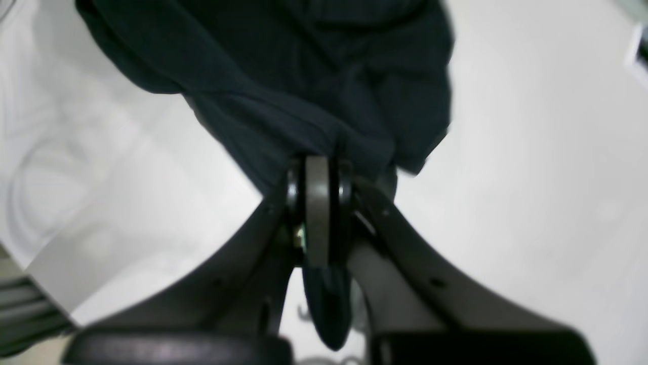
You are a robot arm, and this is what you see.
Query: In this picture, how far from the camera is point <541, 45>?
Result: 33.7 centimetres
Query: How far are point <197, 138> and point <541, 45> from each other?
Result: 43.4 centimetres
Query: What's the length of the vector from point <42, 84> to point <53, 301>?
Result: 26.5 centimetres
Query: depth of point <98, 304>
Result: 32.5 centimetres
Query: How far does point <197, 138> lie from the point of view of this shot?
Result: 33.4 centimetres
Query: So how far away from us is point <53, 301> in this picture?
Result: 32.6 centimetres
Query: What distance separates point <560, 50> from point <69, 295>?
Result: 66.4 centimetres
